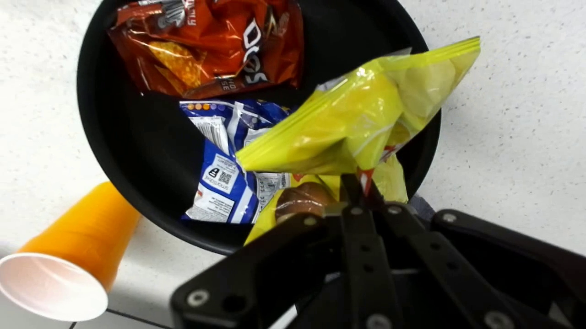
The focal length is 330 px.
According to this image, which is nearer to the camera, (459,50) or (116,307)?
(459,50)

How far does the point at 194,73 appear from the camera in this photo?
0.24m

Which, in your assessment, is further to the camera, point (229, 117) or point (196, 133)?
point (196, 133)

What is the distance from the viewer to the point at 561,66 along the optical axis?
285 millimetres

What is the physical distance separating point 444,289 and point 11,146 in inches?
17.02

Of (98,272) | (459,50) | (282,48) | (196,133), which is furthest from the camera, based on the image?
(196,133)

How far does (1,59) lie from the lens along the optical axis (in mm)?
299

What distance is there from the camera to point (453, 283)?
0.08m

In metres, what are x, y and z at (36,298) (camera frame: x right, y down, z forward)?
(-0.239, 0.127, 0.308)

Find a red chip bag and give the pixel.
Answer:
(219, 55)

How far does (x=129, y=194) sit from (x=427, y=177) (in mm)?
294

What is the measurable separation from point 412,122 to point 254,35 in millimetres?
131

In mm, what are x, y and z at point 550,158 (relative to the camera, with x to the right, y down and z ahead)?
(254, -2, 335)

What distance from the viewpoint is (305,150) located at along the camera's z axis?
0.477 feet

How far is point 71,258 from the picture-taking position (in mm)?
271

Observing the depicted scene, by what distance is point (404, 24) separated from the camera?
21.5 centimetres

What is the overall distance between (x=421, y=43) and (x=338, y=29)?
75mm

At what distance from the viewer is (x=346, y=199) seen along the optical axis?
141mm
